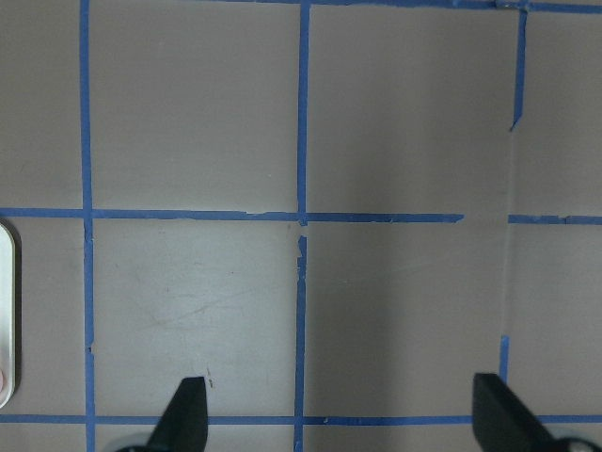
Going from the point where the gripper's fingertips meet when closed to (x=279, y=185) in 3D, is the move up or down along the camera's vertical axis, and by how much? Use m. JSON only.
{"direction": "up", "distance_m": 0.105}

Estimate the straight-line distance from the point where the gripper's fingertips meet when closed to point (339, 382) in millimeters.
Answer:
378

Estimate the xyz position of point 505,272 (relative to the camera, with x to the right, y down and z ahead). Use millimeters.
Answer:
(237, 53, 513)

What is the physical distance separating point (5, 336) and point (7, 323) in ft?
0.051

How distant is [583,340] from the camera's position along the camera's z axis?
0.521 meters

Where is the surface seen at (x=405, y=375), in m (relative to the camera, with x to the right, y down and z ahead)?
(0.121, 0.175, 0.518)

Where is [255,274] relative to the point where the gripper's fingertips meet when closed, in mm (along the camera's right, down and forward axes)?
(-68, -4, 344)

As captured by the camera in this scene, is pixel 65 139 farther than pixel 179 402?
Yes

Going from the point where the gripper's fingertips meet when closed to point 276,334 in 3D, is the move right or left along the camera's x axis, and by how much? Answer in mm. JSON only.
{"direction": "left", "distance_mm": 45}

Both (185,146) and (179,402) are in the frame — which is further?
(185,146)

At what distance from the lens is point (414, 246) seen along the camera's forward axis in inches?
19.98

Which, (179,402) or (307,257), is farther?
(307,257)

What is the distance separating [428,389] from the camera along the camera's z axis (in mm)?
519

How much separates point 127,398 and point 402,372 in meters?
0.324

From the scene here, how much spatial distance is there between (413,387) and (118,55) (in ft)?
1.669

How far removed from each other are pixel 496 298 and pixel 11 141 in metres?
0.583

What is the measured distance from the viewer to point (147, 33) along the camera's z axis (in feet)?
1.582

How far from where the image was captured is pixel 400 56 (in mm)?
492

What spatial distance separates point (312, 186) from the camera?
499 millimetres

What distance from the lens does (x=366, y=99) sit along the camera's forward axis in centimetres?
49.4

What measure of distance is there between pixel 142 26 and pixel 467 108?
376 millimetres

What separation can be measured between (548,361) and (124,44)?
2.009 feet

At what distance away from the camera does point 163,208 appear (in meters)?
0.497

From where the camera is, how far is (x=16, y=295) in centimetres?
49.7

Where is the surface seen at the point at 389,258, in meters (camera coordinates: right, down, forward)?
(0.100, 0.036, 0.508)
